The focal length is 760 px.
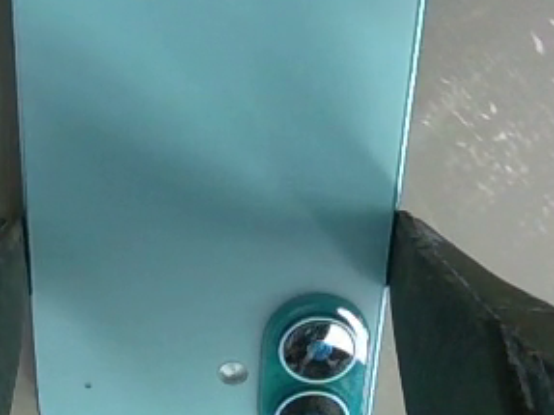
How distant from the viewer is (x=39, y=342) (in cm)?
14.9

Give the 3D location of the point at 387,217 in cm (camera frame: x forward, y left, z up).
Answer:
(14.6, -2.0, -0.2)

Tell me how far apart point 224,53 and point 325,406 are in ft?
0.24

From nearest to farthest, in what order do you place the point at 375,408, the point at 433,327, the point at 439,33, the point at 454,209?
the point at 433,327 → the point at 439,33 → the point at 454,209 → the point at 375,408

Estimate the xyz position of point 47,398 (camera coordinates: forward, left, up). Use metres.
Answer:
(0.156, 0.048, -0.039)

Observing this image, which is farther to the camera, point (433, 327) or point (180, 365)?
point (180, 365)

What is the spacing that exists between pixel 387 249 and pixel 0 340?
0.238 ft

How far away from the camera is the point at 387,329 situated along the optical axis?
0.19 m

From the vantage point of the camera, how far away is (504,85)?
186 millimetres

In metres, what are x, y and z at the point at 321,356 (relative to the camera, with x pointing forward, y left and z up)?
(0.153, -0.008, -0.029)

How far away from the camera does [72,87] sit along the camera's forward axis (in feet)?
0.42

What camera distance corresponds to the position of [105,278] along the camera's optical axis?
5.71 inches

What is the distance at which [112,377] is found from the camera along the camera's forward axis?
0.15 metres

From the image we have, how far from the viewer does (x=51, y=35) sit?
123 millimetres

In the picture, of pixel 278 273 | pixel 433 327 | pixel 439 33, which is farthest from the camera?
pixel 439 33

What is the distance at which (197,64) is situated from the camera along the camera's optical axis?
12.9cm

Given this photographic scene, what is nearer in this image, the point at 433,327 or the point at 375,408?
the point at 433,327

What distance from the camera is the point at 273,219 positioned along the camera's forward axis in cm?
14.3

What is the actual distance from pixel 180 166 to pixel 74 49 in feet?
0.09

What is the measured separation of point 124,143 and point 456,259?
0.196 feet

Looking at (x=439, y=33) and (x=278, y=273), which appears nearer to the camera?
(x=278, y=273)

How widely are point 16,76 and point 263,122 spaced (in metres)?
0.04

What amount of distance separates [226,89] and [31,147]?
37 millimetres
